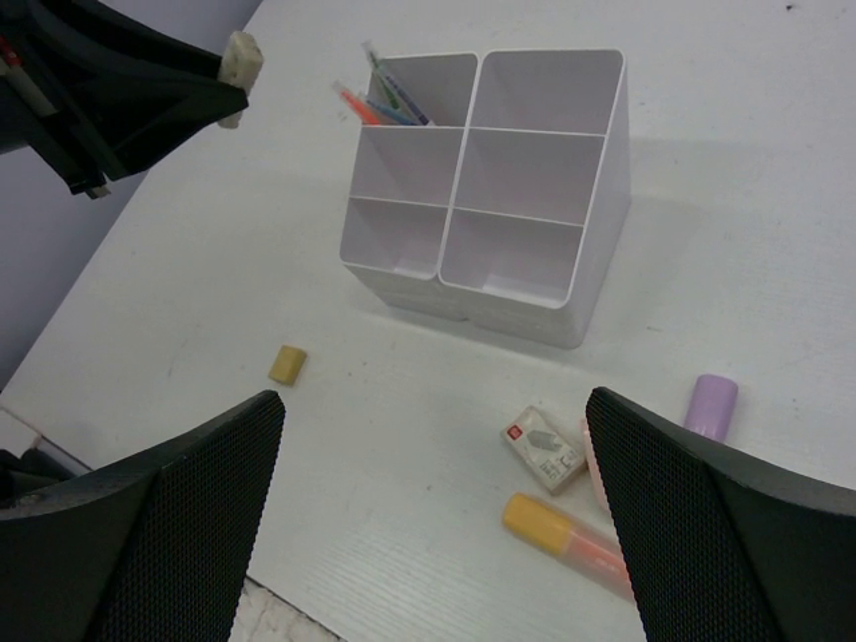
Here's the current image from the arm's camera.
For alignment with the white eraser at (545, 451), is a left correction of the hand required?
=> No
How far left or right should I steer the arm to line up with the orange marker at (532, 520)? (Unit: cm)
=> right 6.0
The gripper must shift which way to line up with the white six-compartment plastic organizer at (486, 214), left or right?
=> right
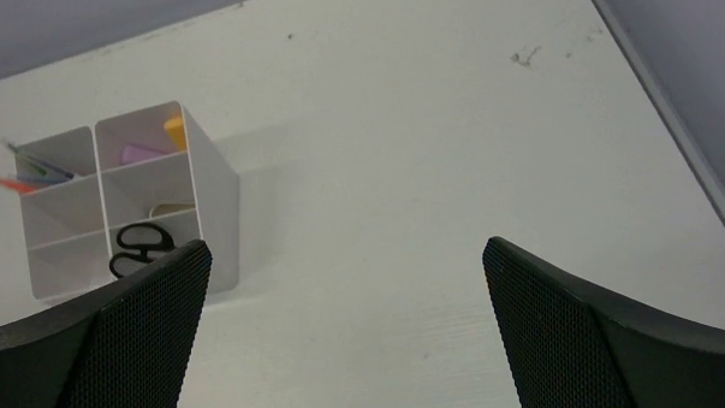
For alignment with the scissors, is a left correction of the hand required?
=> Yes
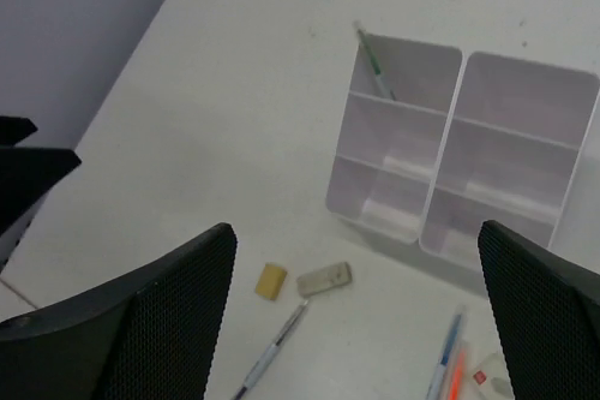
For alignment with the pen at (273, 350), is a left correction of the hand required?
=> Yes
